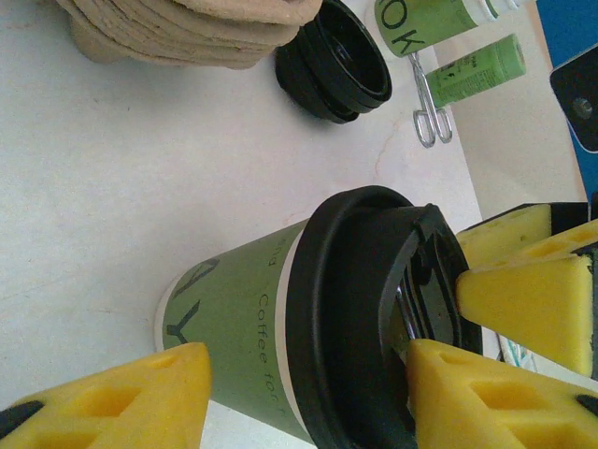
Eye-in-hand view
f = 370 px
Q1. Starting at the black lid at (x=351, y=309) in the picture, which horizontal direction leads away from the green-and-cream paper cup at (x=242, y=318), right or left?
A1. right

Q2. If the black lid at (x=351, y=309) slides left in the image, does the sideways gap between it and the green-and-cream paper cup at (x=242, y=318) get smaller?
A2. yes

